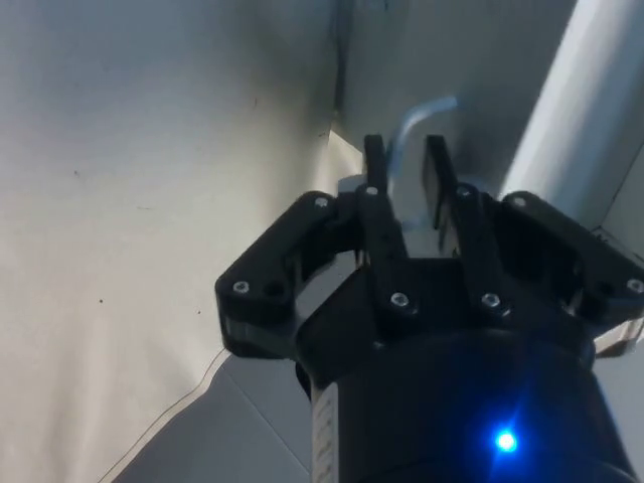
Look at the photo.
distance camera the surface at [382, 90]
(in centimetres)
52 centimetres.
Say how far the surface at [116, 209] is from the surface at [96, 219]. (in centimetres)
2 centimetres.
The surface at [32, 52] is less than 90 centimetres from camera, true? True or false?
True.
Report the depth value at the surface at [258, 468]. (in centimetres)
134 centimetres.
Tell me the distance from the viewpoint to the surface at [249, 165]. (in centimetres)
58 centimetres.
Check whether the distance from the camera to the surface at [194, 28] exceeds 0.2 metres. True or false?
True.
